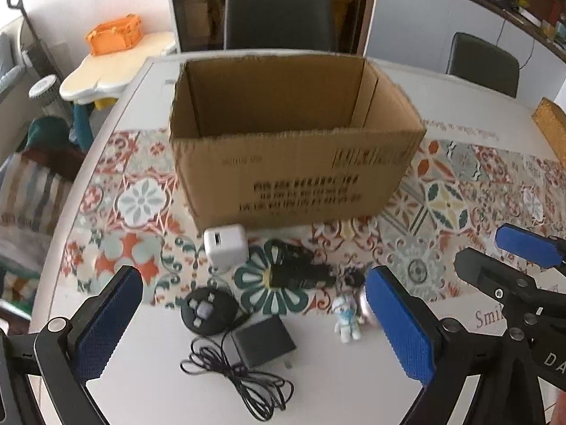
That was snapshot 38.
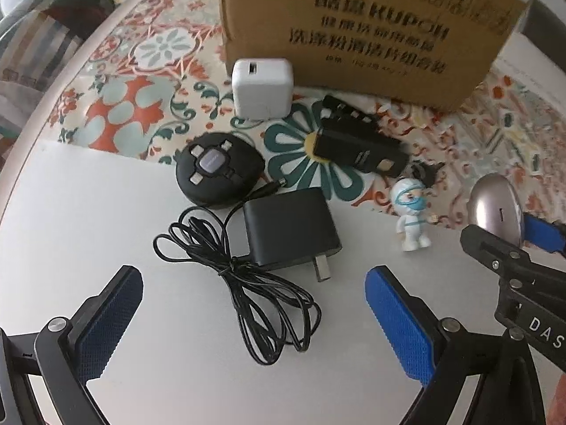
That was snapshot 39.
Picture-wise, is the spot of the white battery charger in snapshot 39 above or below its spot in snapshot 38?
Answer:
Above.
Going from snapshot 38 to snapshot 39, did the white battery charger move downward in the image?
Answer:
No.
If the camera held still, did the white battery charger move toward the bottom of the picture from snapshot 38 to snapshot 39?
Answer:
No.
